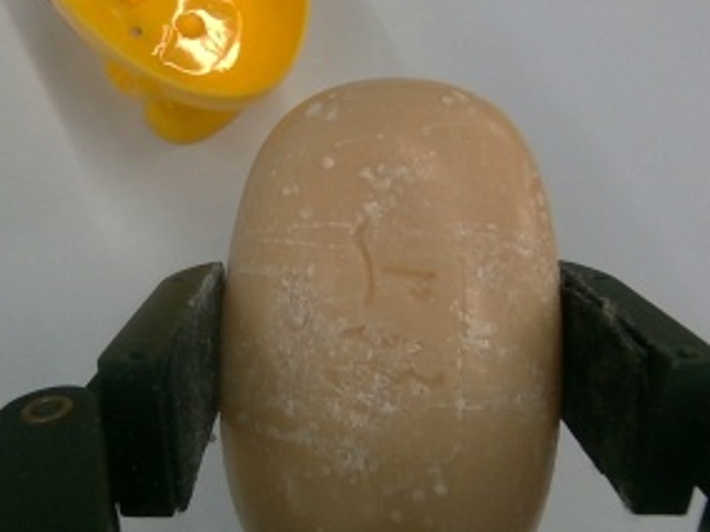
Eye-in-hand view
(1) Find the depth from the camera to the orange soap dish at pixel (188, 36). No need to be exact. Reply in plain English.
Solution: Somewhere near 6 inches.
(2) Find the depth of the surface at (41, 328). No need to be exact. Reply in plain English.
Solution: Somewhere near 6 inches.
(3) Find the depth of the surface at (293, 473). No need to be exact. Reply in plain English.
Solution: Somewhere near 3 inches.
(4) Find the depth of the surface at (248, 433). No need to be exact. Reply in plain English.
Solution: Somewhere near 3 inches.
